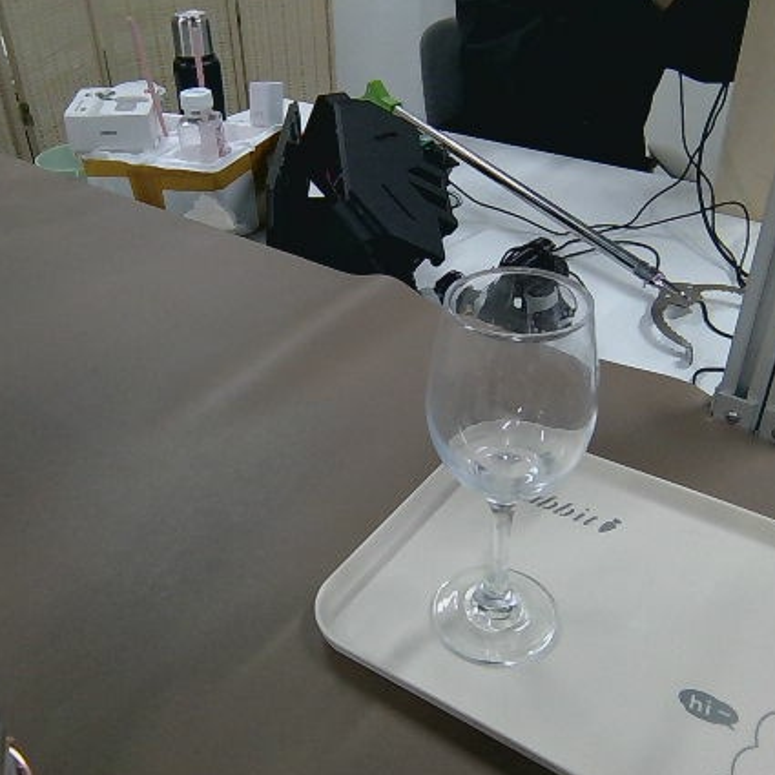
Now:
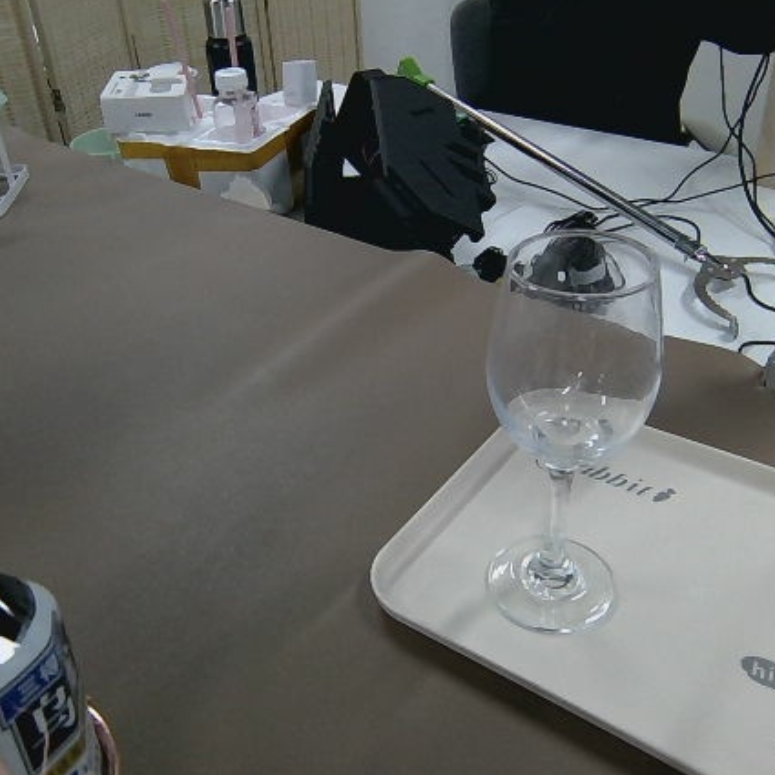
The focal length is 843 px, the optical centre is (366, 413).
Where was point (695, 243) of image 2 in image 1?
[653, 269]
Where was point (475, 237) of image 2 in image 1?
[435, 261]
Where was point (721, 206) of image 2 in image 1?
[680, 233]
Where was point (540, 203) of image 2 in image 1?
[503, 227]
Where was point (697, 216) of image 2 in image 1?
[657, 242]
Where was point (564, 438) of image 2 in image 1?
[505, 471]
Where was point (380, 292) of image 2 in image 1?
[338, 316]
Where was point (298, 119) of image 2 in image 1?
[263, 140]
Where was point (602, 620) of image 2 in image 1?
[545, 652]
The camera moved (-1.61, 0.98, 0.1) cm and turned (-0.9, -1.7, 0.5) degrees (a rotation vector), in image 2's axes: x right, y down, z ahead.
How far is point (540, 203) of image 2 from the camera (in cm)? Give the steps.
Match in image 1: (503, 227)
Lens distortion: small
Corrected for the turn = (503, 227) rotated by (0.9, 1.7, -0.5) degrees = (528, 211)
Shift in x = 528 - 540 = -12 px
Pixels from centre = 528 - 366 = 162 px
Depth = (focal length * move right - pixels from centre * move ahead) / shift = (843 * (-1.61) - 162 * 0.1) / (-12) = (-1357.23 - 16.2) / (-12) = -1373.43 / (-12) = 114.5 cm
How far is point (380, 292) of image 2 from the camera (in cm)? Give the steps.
Match in image 1: (338, 316)
Lens distortion: small
Corrected for the turn = (338, 316) rotated by (0.9, 1.7, -0.5) degrees = (362, 303)
Shift in x = 362 - 380 = -18 px
Pixels from centre = 362 - 366 = -4 px
Depth = (focal length * move right - pixels from centre * move ahead) / shift = (843 * (-1.61) - (-4) * 0.1) / (-18) = (-1357.23 - (-0.4)) / (-18) = -1356.83 / (-18) = 75.4 cm
